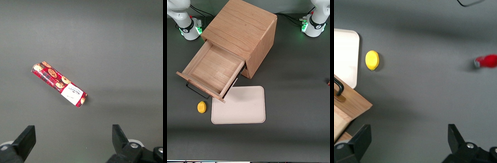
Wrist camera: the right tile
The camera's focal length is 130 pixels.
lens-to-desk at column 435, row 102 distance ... 0.616 m.
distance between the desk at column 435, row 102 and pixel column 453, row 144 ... 0.502 m.
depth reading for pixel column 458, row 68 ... 0.596 m.
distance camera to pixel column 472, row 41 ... 0.581 m.
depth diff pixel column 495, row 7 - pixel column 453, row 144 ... 0.444 m.
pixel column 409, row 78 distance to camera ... 0.608 m.
